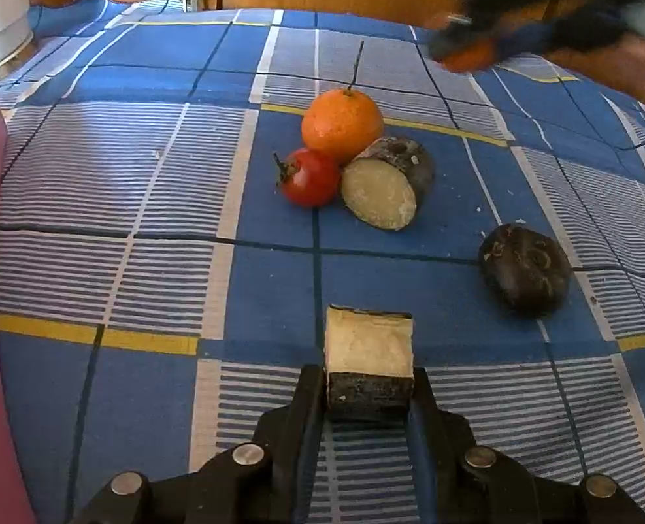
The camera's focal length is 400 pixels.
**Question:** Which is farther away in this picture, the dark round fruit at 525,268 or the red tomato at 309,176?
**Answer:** the red tomato

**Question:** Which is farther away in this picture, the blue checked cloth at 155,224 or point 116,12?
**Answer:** point 116,12

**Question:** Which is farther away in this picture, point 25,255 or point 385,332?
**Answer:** point 25,255

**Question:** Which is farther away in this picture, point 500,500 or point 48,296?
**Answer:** point 48,296

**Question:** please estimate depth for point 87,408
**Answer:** about 10.4 cm

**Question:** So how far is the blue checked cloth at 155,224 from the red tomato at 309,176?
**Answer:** about 6.7 cm

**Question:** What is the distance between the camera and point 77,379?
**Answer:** about 10.9 cm

